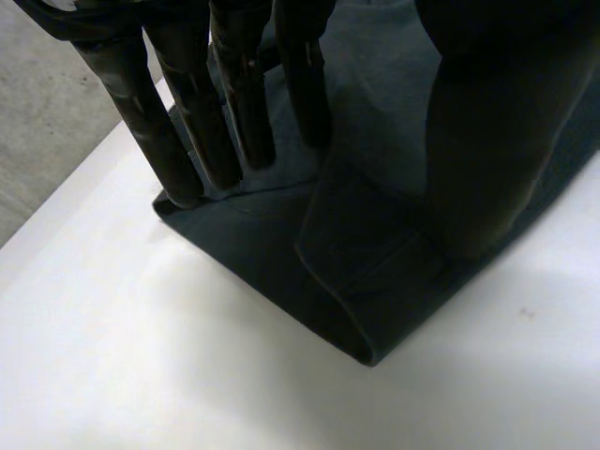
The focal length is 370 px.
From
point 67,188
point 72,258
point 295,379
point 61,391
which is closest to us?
point 295,379

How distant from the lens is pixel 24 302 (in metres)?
0.308

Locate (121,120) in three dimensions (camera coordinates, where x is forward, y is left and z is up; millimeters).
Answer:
(621, 305, 183)

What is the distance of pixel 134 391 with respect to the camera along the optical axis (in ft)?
0.571

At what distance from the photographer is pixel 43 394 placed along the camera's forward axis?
0.680ft

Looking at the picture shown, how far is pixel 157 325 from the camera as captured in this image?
0.651 feet

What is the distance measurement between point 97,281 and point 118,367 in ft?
0.319

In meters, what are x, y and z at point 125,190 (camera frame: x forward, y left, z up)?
(0.362, 0.173, 0.037)

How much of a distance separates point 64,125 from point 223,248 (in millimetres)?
495

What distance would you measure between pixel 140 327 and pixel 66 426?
2.18 inches

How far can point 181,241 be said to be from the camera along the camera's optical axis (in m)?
0.241

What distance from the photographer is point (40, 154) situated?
1.739ft

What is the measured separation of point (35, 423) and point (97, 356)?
0.139 feet

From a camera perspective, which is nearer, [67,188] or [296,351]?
[296,351]

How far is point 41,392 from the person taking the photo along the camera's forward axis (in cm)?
20.9

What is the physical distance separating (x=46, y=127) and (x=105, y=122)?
8.8cm

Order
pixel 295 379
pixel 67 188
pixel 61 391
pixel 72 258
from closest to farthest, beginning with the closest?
pixel 295 379
pixel 61 391
pixel 72 258
pixel 67 188

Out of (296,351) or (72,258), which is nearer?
(296,351)

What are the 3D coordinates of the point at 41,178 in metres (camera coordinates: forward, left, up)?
(0.531, 0.377, 0.072)

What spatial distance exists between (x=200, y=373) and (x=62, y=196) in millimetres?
440

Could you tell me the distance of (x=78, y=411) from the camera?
7.23 inches

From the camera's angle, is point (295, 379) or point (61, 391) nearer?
point (295, 379)

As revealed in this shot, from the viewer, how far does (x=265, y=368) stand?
0.151 meters
